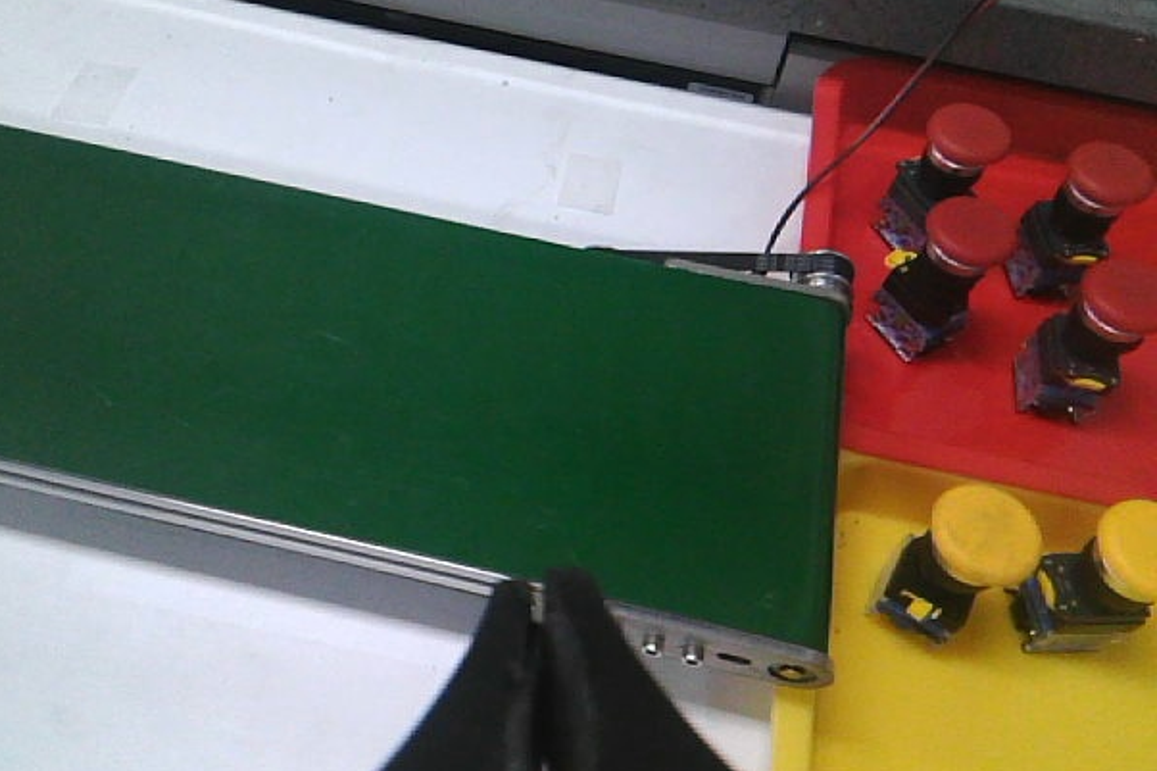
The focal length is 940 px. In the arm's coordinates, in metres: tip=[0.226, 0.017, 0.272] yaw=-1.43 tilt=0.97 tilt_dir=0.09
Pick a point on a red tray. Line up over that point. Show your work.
Red tray: pixel (936, 412)
Going straight down, the gripper lands: below the picture
Offset right in the picture ≈ 0.196 m
Offset up in the picture ≈ 0.203 m
Picture right, in the arm's axes = (cos(yaw), sin(yaw)) = (cos(-1.43), sin(-1.43)) = (0.140, -0.990)
Picture up, in the arm's axes = (-sin(yaw), cos(yaw)) = (0.990, 0.140)
Move = offset right × picture right + offset up × picture up = 0.196 × (0.140, -0.990) + 0.203 × (0.990, 0.140) = (0.228, -0.166) m
New position = tip + move = (0.226, 0.017) + (0.228, -0.166) = (0.454, -0.149) m
Length of the move = √(0.228² + (-0.166)²) = 0.282 m
Lined up already (within 0.02 m)? 0.282 ≥ 0.02, so no
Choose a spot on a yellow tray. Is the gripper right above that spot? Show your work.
Yellow tray: pixel (975, 754)
Going straight down, the gripper lands: below the picture
Offset right in the picture ≈ 0.175 m
Offset up in the picture ≈ 0.052 m
Picture right, in the arm's axes = (cos(yaw), sin(yaw)) = (cos(-1.43), sin(-1.43)) = (0.140, -0.990)
Picture up, in the arm's axes = (-sin(yaw), cos(yaw)) = (0.990, 0.140)
Move = offset right × picture right + offset up × picture up = 0.175 × (0.140, -0.990) + 0.052 × (0.990, 0.140) = (0.076, -0.166) m
New position = tip + move = (0.226, 0.017) + (0.076, -0.166) = (0.302, -0.149) m
Length of the move = √(0.076² + (-0.166)²) = 0.183 m
Lined up (within 0.02 m)? 0.183 ≥ 0.02, so no
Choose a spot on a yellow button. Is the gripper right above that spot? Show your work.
Yellow button: pixel (984, 533)
Going straight down, the gripper lands: below the picture
Offset right in the picture ≈ 0.160 m
Offset up in the picture ≈ 0.106 m
Picture right, in the arm's axes = (cos(yaw), sin(yaw)) = (cos(-1.43), sin(-1.43)) = (0.140, -0.990)
Picture up, in the arm's axes = (-sin(yaw), cos(yaw)) = (0.990, 0.140)
Move = offset right × picture right + offset up × picture up = 0.160 × (0.140, -0.990) + 0.106 × (0.990, 0.140) = (0.127, -0.144) m
New position = tip + move = (0.226, 0.017) + (0.127, -0.144) = (0.353, -0.127) m
Length of the move = √(0.127² + (-0.144)²) = 0.192 m
Lined up (within 0.02 m)? 0.192 ≥ 0.02, so no
